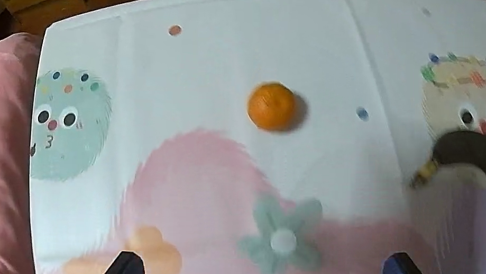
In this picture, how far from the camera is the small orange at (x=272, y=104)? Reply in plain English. It's 25.0 cm away.
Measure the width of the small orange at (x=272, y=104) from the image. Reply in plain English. Approximately 3.9 cm.
